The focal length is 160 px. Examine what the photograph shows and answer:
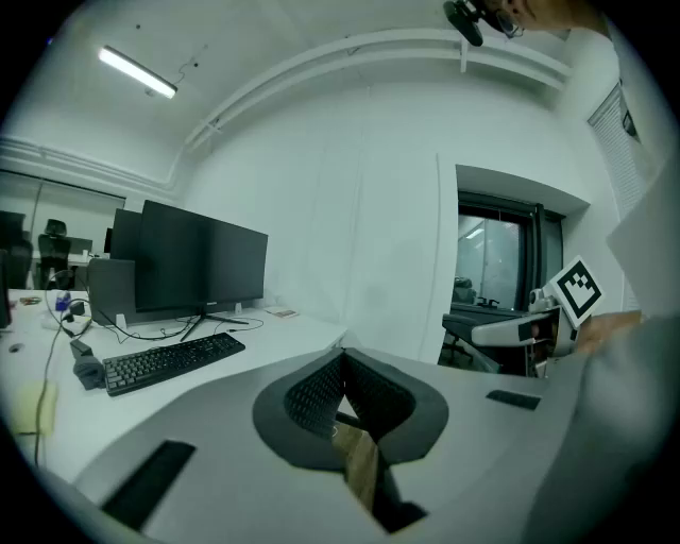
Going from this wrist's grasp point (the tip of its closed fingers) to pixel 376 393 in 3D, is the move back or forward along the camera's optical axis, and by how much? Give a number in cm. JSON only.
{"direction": "back", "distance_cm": 4.1}

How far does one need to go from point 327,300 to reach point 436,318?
2.044ft

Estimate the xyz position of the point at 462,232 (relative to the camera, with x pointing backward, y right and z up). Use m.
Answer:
(-1.028, 0.919, 0.296)

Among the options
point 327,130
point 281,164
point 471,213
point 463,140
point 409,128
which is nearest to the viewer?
point 463,140

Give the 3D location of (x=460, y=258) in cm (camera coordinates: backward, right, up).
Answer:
(-104.6, 90.0, 9.4)

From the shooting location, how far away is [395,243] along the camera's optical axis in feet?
2.805

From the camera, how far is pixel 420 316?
78.2cm

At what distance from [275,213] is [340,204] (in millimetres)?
553

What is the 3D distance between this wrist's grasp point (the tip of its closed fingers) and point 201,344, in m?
0.575

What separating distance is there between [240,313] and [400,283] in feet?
2.936

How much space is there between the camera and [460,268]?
41.13 inches

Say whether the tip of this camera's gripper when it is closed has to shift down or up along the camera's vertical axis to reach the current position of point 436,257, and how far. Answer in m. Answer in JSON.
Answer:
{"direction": "up", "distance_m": 0.125}

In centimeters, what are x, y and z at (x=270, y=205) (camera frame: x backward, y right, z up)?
(-121.5, -58.6, 54.6)

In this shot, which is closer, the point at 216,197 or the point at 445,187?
the point at 445,187

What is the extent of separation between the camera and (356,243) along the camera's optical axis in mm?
936

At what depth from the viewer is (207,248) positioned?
53.0 centimetres

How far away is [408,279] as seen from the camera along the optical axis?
819mm

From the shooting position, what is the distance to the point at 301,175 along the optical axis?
1126mm

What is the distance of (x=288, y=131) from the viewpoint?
4.127 feet

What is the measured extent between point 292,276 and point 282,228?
37.9cm

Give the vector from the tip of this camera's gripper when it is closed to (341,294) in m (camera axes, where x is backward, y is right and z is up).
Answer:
(-0.835, -0.005, -0.088)

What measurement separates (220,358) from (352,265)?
2.502 feet

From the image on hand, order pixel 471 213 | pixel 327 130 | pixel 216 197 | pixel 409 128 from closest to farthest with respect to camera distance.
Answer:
pixel 409 128
pixel 471 213
pixel 327 130
pixel 216 197

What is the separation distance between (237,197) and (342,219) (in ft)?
4.107

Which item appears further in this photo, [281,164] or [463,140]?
[281,164]

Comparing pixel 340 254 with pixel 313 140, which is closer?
pixel 340 254

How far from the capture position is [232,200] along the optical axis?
1446 mm
